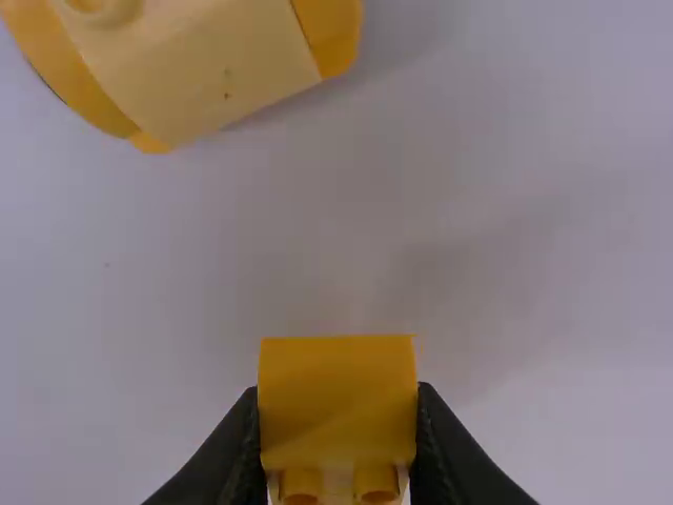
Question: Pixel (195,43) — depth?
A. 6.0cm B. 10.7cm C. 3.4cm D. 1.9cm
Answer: A

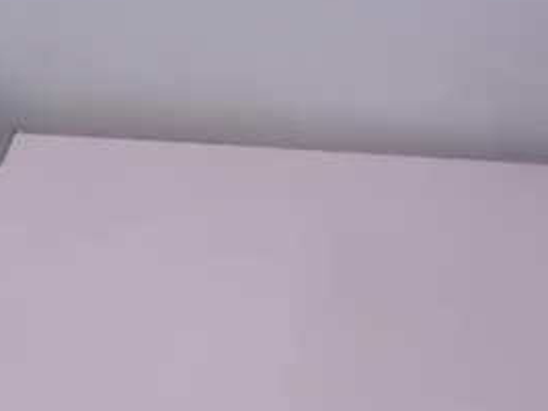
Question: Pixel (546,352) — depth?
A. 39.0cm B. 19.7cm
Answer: A

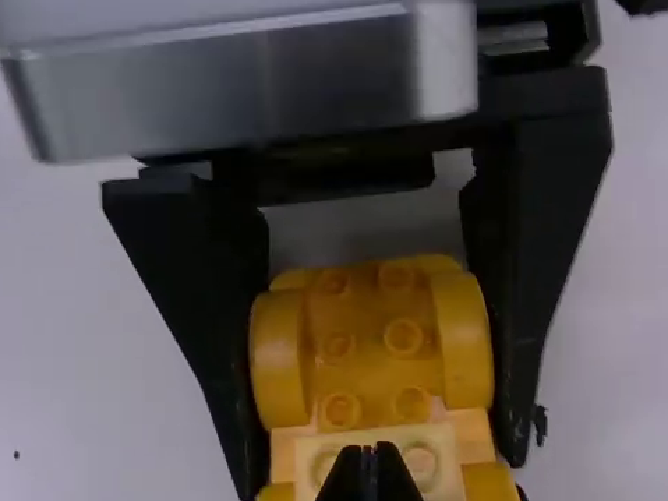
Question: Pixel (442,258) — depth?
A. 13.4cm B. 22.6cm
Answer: A

